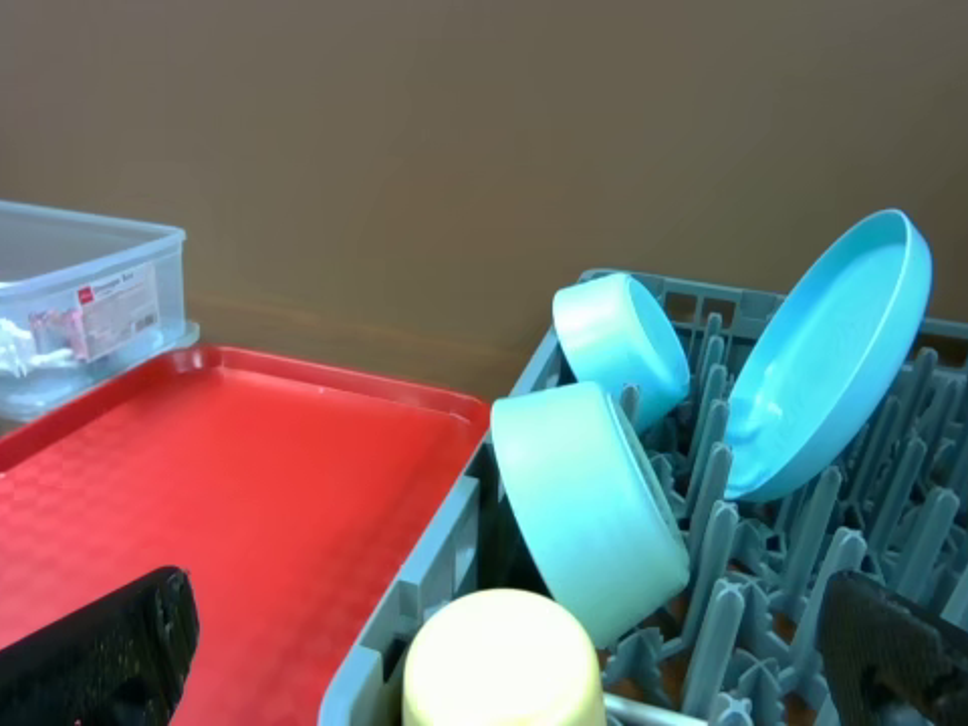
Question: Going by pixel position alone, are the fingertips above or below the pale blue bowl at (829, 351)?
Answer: Below

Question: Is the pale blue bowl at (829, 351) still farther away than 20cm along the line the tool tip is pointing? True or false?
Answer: True

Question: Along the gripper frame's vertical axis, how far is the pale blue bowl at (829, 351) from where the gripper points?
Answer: Down by 9.1cm

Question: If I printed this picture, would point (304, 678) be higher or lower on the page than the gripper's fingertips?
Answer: Lower

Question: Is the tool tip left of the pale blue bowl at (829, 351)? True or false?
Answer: True

